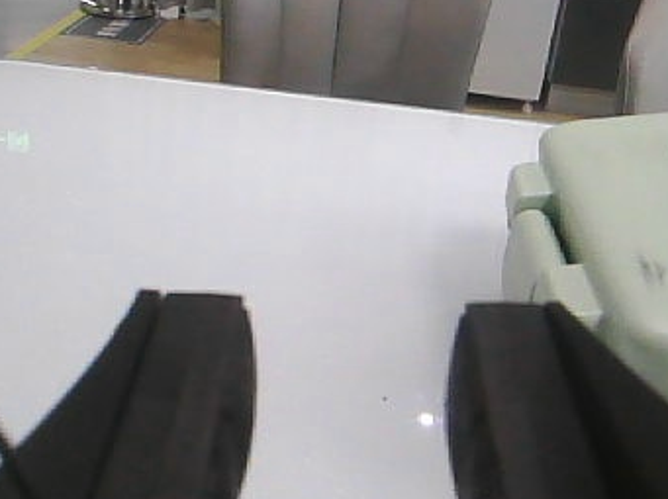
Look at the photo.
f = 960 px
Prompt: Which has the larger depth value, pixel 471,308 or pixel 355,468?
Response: pixel 355,468

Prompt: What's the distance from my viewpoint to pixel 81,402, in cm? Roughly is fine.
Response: 9 cm

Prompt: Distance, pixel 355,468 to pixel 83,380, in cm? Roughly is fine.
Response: 36 cm

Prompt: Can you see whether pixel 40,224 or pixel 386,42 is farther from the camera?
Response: pixel 386,42

